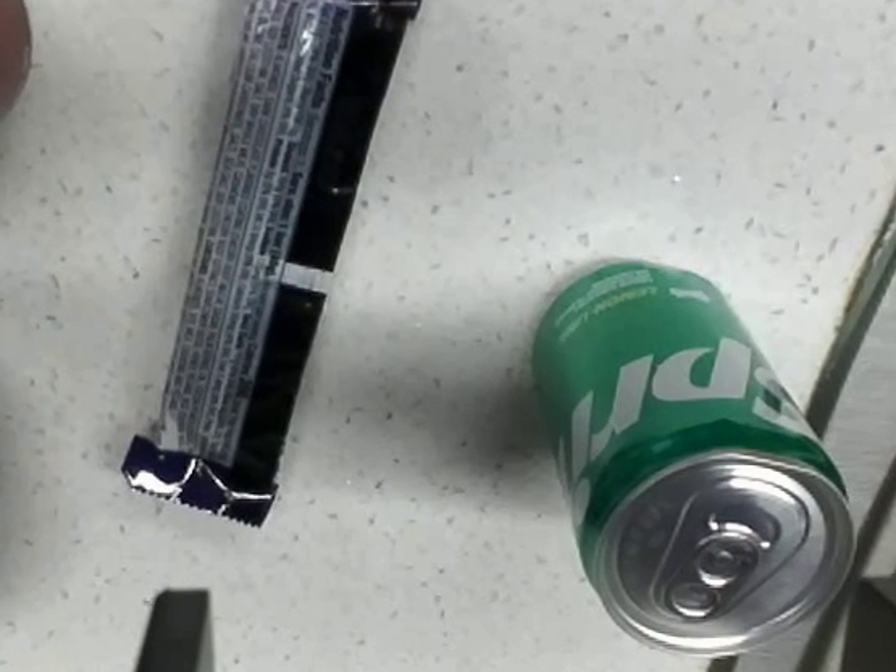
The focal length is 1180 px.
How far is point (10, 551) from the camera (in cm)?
38.3
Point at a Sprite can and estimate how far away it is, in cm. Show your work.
Position in the image: (670, 414)
Endpoints: (563, 488), (806, 421)
Apparent span = sqrt((806 - 563)^2 + (488 - 421)^2) = 252 px
Actual span ≈ 5.1 cm
Distance = focal length * actual span / apparent span = 1180 * 5.1 / 252 = 23.9 cm
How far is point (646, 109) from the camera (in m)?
0.30
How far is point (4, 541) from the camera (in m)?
0.38
